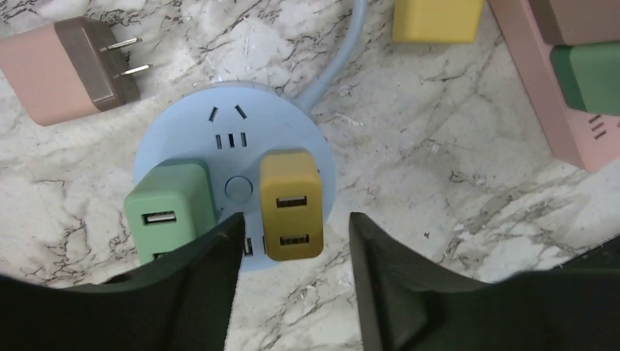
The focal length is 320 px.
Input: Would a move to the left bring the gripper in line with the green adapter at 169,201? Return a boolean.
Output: true
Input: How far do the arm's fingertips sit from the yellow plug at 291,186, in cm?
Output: 2.7 cm
